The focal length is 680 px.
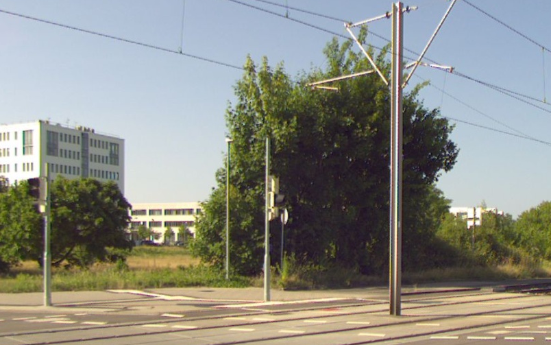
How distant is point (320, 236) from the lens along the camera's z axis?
28.5 meters

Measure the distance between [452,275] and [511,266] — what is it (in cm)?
582

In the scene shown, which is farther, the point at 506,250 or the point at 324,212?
the point at 506,250

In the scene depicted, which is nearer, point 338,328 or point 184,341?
point 184,341

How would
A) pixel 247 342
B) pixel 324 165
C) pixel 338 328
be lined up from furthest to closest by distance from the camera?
1. pixel 324 165
2. pixel 338 328
3. pixel 247 342

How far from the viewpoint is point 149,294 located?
67.5 feet

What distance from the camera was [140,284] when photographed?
23518 millimetres

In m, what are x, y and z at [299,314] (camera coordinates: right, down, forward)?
(0.58, 3.22, 15.84)

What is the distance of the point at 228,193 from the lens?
85.8ft

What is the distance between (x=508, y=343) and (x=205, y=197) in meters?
17.9

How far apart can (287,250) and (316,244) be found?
4.66 feet

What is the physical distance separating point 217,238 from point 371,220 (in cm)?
828

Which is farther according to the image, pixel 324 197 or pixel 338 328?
pixel 324 197

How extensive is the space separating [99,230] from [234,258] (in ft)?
62.6

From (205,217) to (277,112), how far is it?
16.6 ft

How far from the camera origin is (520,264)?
38.1 meters

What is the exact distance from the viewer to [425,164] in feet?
105

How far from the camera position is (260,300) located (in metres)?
19.1

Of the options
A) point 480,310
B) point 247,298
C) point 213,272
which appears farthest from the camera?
point 213,272

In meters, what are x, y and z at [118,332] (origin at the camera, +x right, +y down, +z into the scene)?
(-2.93, 2.87, 12.63)

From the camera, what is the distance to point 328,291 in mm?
22819

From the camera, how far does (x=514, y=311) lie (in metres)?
16.3

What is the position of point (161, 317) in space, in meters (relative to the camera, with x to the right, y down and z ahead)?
(-2.56, 3.12, 15.22)
